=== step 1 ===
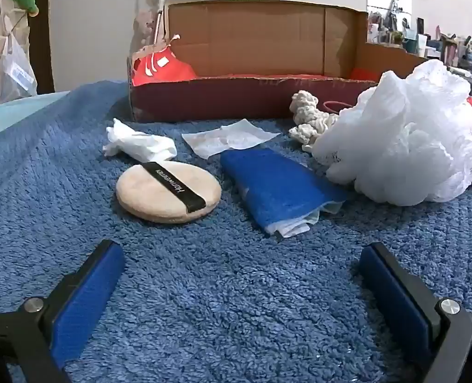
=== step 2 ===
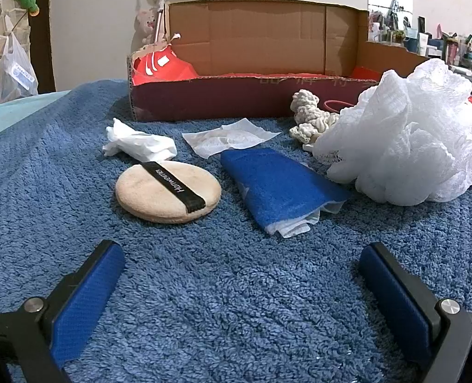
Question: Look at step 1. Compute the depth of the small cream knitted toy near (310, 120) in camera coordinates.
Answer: Approximately 211 millimetres.

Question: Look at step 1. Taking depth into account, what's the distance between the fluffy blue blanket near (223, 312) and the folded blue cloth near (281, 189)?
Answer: I get 70 millimetres.

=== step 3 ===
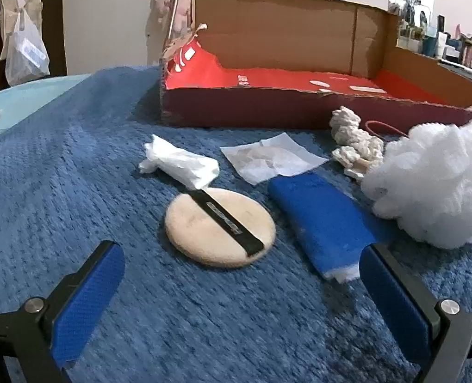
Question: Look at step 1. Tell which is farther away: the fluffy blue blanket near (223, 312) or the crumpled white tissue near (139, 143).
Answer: The crumpled white tissue is further away.

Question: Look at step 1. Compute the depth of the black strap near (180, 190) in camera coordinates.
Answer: Depth: 136 millimetres.

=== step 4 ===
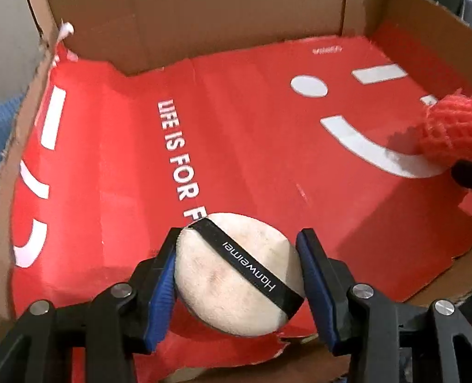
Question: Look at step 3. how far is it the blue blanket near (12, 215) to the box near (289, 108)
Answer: My estimate is 226 millimetres.

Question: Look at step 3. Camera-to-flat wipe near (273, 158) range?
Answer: Roughly 190 millimetres.

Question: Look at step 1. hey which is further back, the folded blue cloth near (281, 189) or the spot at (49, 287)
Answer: The folded blue cloth near (281, 189), I'd say.

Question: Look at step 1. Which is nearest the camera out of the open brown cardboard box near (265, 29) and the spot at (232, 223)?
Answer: Going with the spot at (232, 223).

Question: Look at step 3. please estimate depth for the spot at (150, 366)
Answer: The camera is 84 millimetres from the spot at (150, 366).

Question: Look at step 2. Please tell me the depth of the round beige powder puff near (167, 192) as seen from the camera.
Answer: That's 133 millimetres.

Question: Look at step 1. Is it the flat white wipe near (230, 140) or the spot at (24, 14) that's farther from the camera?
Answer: The spot at (24, 14) is deeper.

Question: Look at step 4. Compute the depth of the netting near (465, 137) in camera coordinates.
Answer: It's 130 millimetres away.

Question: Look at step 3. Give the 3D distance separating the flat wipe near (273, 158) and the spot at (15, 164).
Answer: My estimate is 210 millimetres.

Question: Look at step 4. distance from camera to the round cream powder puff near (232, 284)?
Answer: I'd say 101 millimetres.

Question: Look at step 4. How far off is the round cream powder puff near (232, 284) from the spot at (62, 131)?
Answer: My estimate is 143 millimetres.

